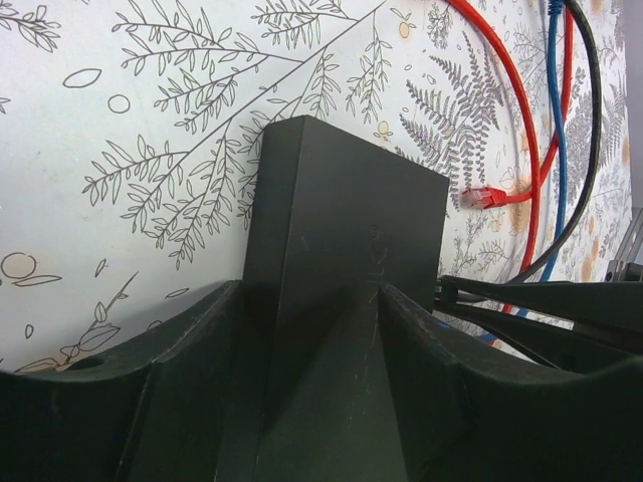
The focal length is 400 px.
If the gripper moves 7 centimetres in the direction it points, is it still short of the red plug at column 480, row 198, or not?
Yes.
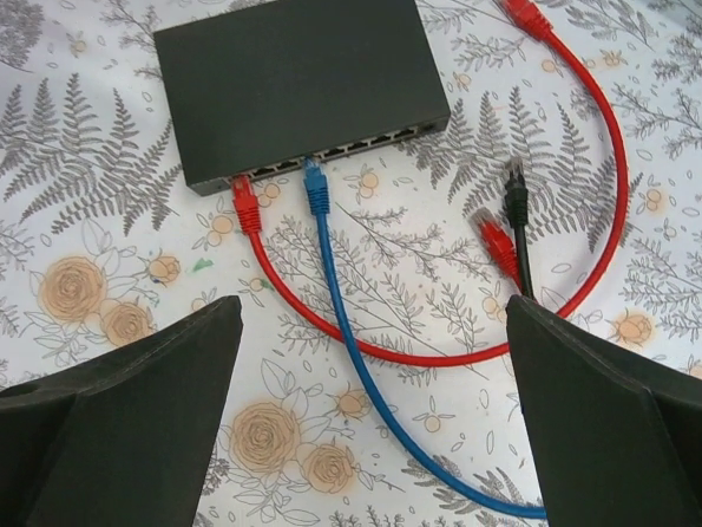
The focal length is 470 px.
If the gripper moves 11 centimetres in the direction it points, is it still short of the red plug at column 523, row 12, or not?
Yes.
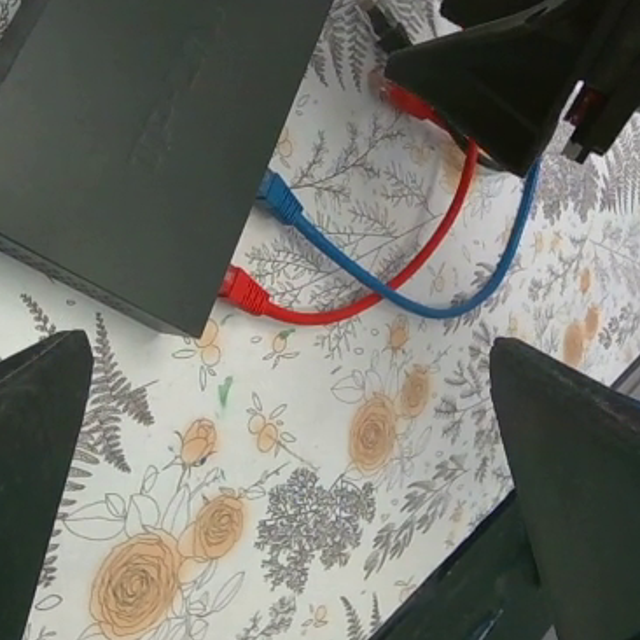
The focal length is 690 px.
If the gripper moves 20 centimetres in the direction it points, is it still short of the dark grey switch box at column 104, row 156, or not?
No.
